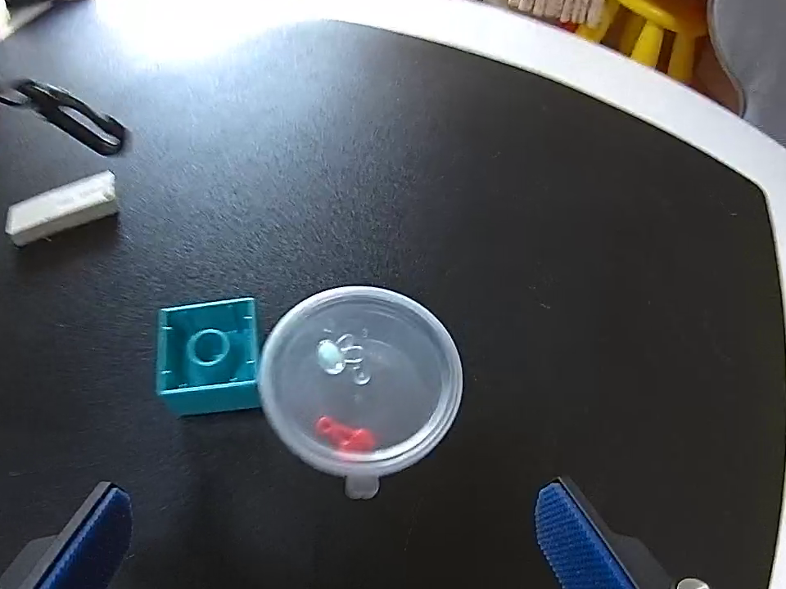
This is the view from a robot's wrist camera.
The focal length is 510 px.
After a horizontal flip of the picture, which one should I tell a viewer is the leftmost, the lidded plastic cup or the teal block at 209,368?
The lidded plastic cup
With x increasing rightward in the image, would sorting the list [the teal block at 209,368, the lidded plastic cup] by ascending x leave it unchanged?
Yes
